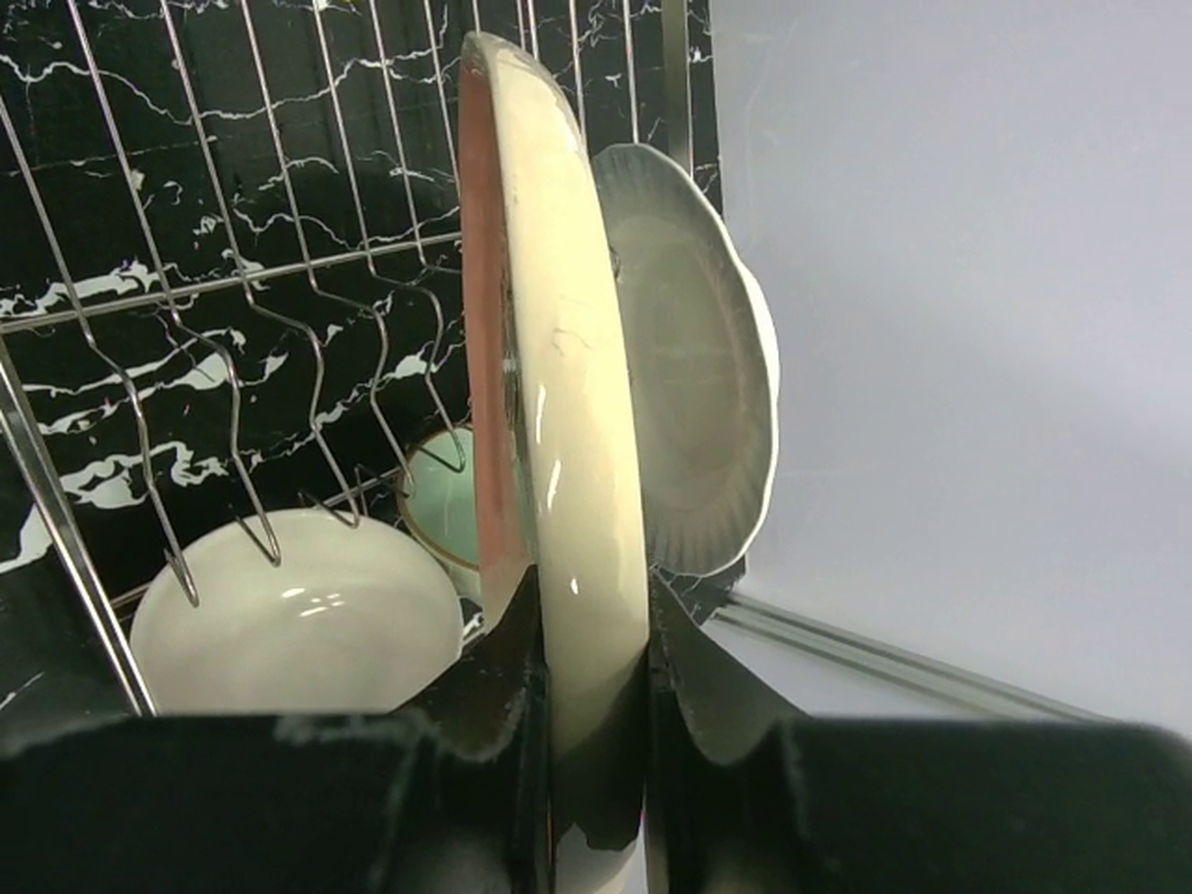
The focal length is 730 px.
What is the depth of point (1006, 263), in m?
0.51
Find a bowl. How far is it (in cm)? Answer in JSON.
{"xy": [440, 507], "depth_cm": 36.6}
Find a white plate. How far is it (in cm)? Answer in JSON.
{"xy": [701, 343], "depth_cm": 33.0}
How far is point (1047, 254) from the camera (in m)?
0.49
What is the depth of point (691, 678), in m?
0.08
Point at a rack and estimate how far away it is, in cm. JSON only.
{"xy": [176, 297], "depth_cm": 29.6}
